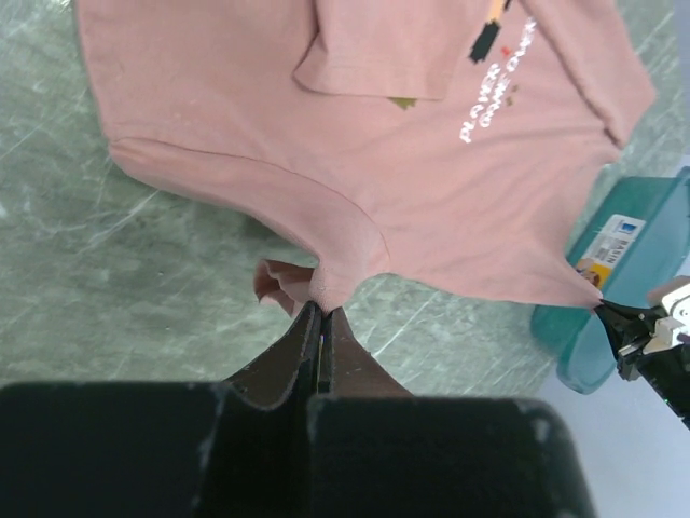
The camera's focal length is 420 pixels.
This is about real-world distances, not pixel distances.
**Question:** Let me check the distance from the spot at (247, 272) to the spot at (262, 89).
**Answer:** roughly 5.3in

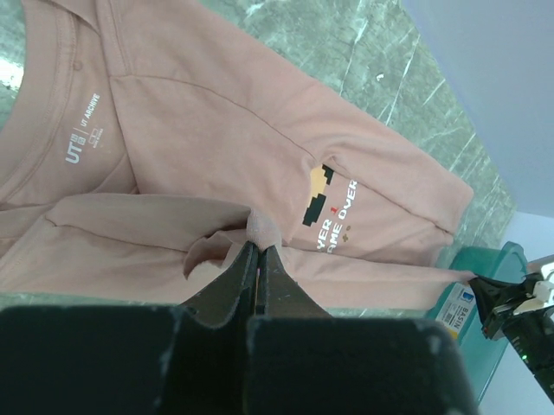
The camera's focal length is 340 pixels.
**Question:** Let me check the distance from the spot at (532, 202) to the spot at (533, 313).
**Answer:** roughly 17.6in

